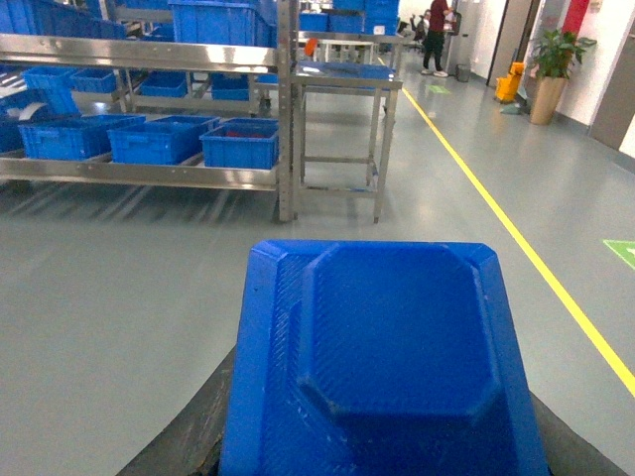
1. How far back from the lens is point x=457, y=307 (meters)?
0.07 m
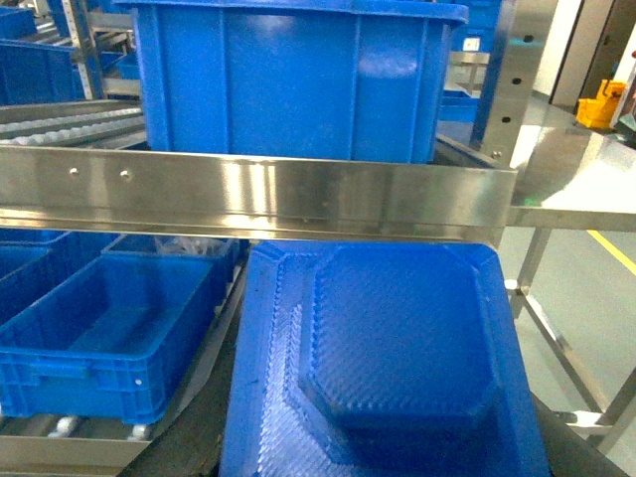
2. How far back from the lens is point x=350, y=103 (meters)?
0.42 m
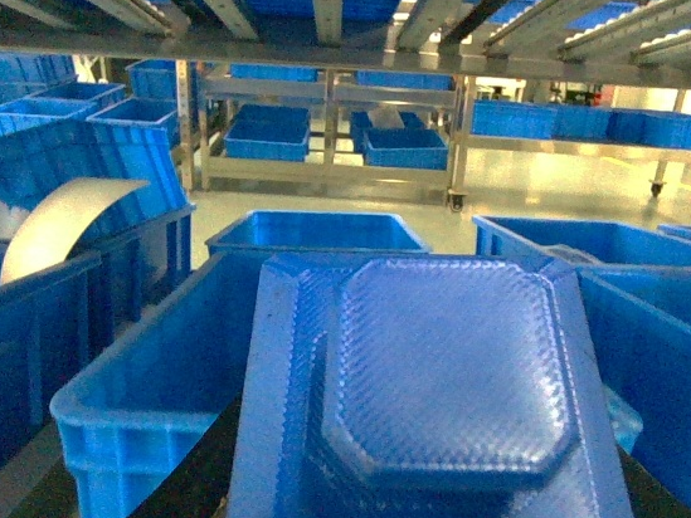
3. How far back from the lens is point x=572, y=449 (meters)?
0.06 m
